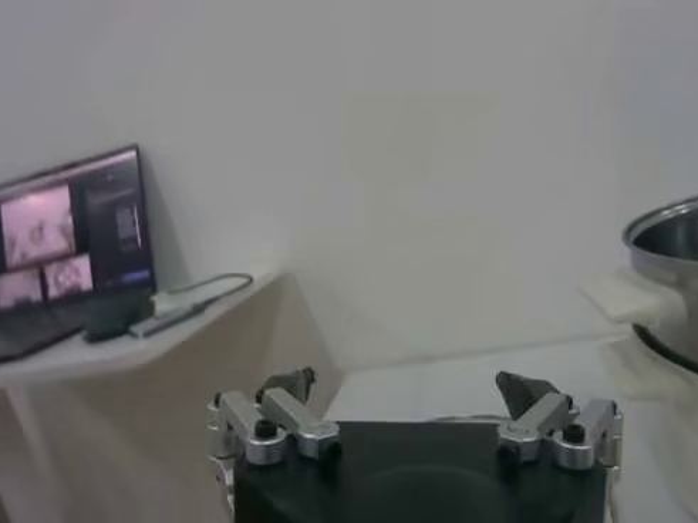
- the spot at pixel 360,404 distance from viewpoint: 66.9 cm
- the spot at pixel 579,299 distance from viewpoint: 65.3 cm
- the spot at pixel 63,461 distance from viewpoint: 102.4 cm
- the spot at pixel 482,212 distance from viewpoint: 67.1 cm
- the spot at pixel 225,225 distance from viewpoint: 79.7 cm
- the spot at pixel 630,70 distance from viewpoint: 58.2 cm
